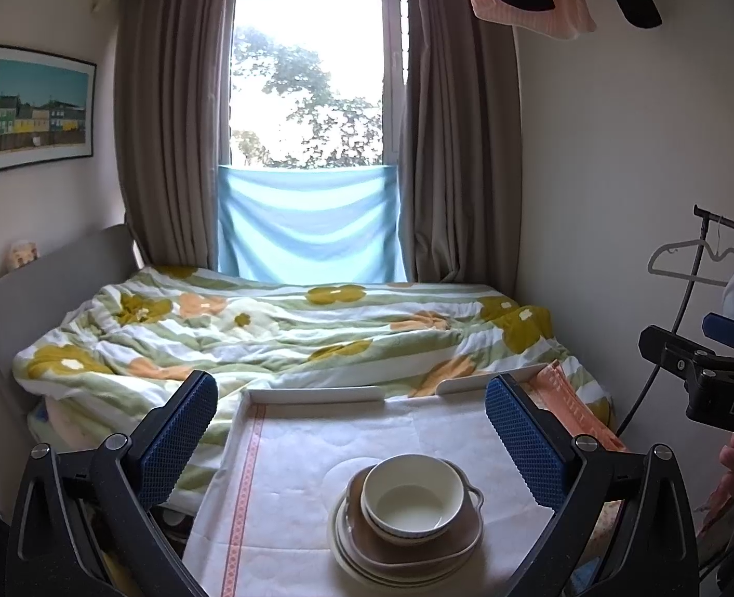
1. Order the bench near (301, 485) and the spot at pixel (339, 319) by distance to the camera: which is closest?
The bench near (301, 485) is in front.
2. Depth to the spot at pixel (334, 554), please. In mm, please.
Estimated at 286 millimeters.
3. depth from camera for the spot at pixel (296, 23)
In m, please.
1.263 meters or so.
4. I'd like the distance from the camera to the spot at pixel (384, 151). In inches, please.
The camera is 63.6 inches from the spot at pixel (384, 151).
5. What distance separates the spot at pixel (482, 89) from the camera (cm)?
Maybe 131.2 centimeters.
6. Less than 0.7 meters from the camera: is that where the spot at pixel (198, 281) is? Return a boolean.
False
